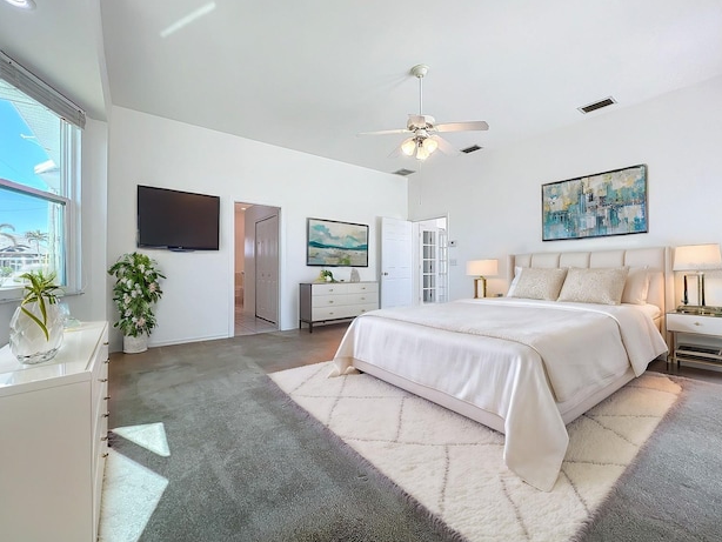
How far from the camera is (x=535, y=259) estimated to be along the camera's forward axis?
4.40 metres

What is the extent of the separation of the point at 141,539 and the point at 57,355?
0.79 m

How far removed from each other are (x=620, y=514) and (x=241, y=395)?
234 centimetres

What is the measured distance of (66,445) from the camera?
103 cm

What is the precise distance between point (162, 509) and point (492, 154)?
219 inches

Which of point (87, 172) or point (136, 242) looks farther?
point (136, 242)

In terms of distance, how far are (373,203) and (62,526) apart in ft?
19.1

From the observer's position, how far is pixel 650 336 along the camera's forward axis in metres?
2.89

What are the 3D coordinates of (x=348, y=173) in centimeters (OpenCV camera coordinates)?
(-23, -182, 591)

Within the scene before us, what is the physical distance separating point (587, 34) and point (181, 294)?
5.03 m

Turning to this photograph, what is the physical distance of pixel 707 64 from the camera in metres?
3.01

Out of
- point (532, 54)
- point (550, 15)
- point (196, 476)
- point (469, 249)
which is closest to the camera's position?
point (196, 476)

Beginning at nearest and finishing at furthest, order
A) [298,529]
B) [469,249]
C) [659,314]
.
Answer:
[298,529] < [659,314] < [469,249]

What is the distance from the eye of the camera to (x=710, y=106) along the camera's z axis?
10.7ft

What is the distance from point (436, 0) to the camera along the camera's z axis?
89.0 inches

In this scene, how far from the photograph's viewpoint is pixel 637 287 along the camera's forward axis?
11.1 ft

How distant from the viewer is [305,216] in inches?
211

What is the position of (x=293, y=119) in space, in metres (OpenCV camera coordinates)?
(-0.87, -1.95, 4.08)

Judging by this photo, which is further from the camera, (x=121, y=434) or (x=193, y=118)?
(x=193, y=118)

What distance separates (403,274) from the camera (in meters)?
6.60

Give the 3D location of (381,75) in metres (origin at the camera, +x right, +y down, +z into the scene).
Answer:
(0.20, -1.92, 3.13)

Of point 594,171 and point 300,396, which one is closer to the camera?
point 300,396

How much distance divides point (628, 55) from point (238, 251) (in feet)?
26.3
